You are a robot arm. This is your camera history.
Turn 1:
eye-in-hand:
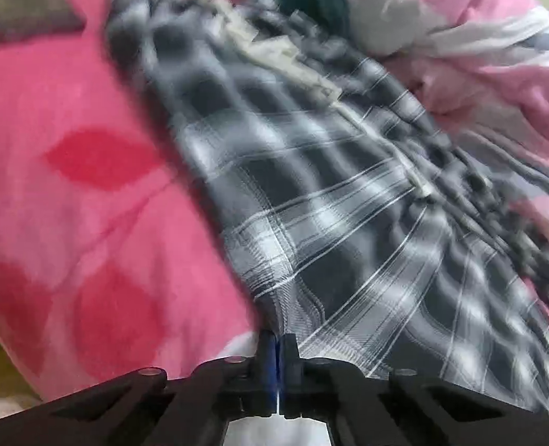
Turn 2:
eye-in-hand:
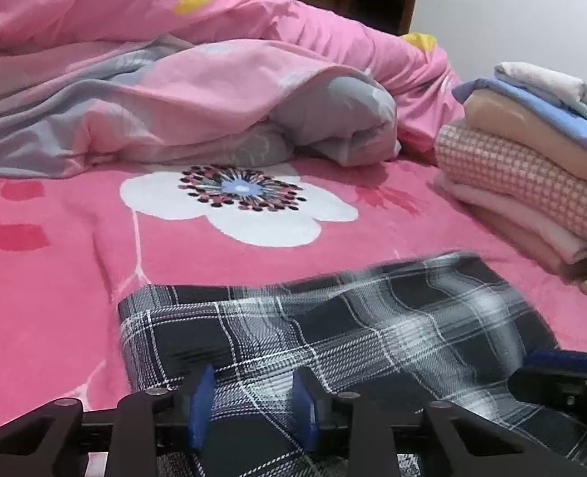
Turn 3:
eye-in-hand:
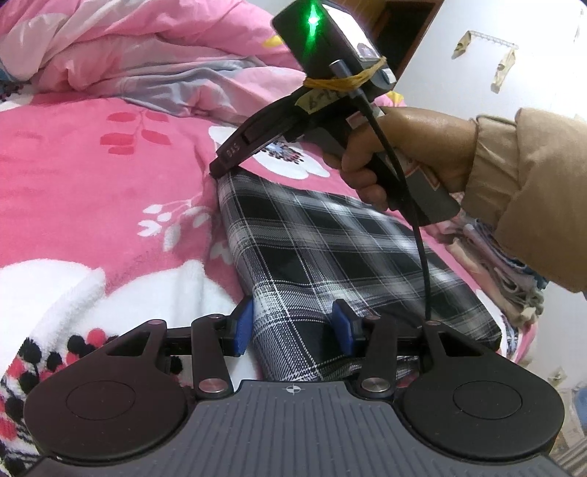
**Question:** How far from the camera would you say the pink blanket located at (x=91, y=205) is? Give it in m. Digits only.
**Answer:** 0.165

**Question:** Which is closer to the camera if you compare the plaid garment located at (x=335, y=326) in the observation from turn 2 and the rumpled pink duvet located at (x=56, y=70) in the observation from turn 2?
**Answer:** plaid garment

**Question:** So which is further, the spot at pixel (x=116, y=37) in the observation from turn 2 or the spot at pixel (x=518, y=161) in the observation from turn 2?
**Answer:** spot at pixel (x=518, y=161) in the observation from turn 2

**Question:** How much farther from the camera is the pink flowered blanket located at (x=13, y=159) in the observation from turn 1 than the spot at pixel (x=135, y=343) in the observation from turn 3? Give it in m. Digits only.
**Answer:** 0.073

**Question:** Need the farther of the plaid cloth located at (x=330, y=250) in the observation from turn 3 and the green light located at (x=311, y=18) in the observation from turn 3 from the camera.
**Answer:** plaid cloth

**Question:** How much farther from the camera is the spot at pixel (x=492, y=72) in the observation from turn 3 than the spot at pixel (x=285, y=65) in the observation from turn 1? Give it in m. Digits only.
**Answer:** 0.841

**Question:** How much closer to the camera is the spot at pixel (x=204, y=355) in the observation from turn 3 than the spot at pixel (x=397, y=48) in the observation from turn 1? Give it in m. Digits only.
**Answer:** 0.402

